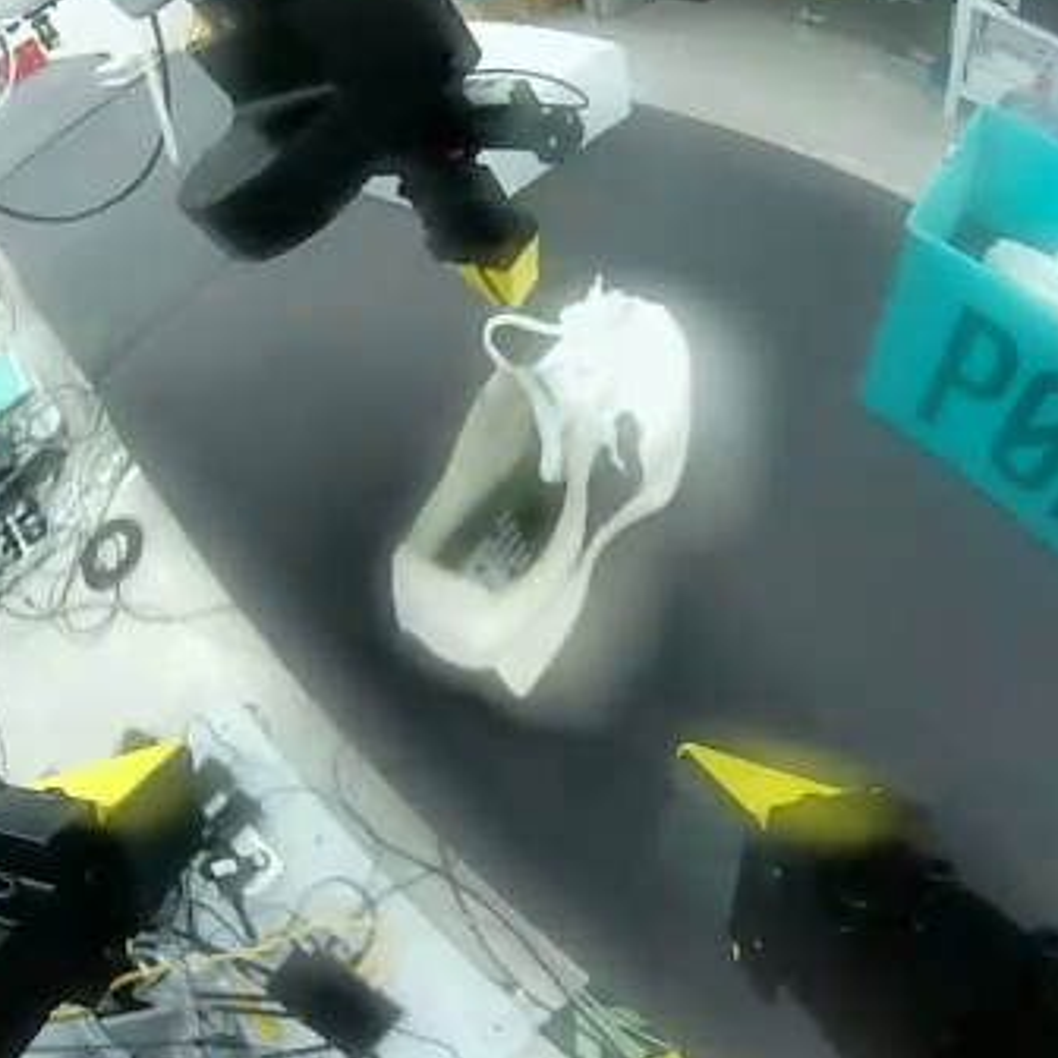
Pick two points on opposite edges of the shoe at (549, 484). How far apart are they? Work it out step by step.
True size ≈ 11.8 cm
Edges: (454, 447), (636, 519)
Size in pixels = sqrt((636 - 454)^2 + (519 - 447)^2) = 196 px
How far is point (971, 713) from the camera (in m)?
0.289
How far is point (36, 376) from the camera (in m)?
2.064
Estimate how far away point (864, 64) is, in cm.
201.6
